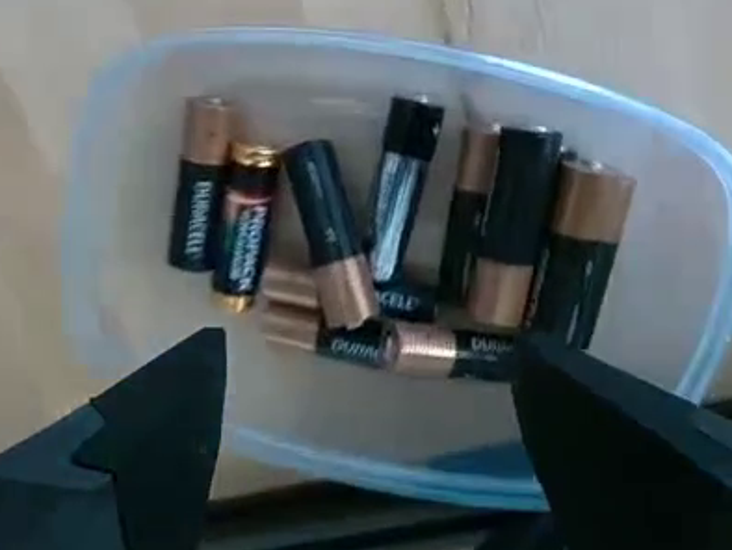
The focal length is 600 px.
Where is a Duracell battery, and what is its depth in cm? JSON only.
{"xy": [339, 262], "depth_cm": 16.1}
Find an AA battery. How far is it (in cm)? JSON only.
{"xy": [210, 116], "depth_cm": 16.2}
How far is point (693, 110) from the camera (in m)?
0.150
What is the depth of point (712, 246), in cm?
16.0
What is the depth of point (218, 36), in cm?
16.1
